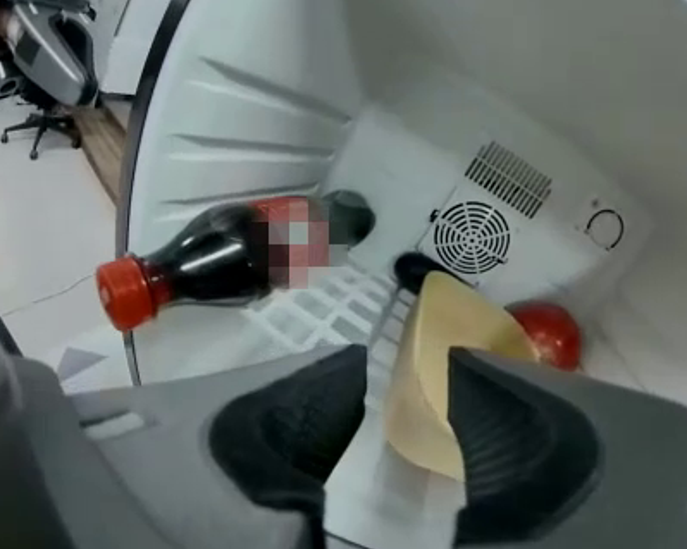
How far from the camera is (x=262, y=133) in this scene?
0.163 m

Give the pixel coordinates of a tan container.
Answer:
(438, 355)

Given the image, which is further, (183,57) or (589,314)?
(589,314)

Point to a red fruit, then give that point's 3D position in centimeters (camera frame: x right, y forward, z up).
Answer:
(551,334), at (19.8, 20.7, -7.0)

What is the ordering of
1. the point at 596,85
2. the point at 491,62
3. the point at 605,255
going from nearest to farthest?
1. the point at 596,85
2. the point at 491,62
3. the point at 605,255

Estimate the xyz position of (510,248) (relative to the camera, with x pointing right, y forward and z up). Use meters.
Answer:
(0.176, 0.239, 0.022)

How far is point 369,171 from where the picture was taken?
26.9cm

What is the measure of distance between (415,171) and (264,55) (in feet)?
0.599

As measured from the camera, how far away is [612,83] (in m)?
0.065

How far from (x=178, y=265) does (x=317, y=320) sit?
105mm

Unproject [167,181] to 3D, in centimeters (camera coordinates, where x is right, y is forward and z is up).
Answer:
(-9.9, 13.0, 4.6)

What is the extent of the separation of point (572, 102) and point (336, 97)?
0.193m

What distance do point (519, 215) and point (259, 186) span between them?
24.9cm

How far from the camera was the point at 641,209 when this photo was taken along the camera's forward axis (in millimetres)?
156

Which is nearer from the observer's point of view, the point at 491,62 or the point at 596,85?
the point at 596,85

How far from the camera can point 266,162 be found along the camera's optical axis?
0.614ft

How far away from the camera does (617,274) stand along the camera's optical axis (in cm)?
19.2

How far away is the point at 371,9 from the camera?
132 millimetres

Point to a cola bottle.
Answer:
(222, 259)

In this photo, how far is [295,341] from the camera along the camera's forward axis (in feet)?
0.580
